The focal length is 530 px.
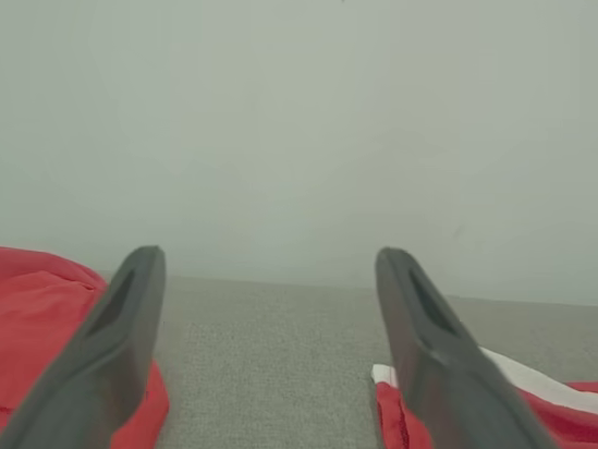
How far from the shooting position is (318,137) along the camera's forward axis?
607 millimetres

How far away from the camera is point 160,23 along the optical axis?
1.799ft

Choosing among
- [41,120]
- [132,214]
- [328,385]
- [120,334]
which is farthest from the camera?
[132,214]

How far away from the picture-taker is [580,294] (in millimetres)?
718

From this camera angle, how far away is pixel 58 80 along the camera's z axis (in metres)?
0.554

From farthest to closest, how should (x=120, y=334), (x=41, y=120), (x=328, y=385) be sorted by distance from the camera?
(x=41, y=120)
(x=328, y=385)
(x=120, y=334)

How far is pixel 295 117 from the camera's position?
0.596 meters

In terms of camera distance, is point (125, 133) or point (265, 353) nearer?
point (265, 353)

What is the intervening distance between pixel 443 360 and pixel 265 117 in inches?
21.07

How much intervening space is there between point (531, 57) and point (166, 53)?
0.398 meters

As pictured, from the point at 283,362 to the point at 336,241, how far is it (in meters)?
0.313

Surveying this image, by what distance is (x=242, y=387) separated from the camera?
326mm

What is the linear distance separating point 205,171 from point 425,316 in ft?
1.766

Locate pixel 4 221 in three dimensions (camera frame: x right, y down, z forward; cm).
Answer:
(-35.1, -0.4, 59.9)

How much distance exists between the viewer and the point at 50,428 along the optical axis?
0.211 ft

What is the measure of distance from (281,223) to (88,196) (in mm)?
231

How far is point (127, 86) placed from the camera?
56.5 cm

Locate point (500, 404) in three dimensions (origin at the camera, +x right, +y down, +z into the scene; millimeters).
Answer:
(27, 24, 72)

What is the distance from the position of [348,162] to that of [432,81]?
0.127 metres

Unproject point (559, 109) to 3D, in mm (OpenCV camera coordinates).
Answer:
(296, -131, 628)

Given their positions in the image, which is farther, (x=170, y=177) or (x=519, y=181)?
(x=519, y=181)

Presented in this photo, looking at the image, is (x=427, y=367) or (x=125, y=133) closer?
(x=427, y=367)

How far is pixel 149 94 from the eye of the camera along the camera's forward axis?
1.872ft
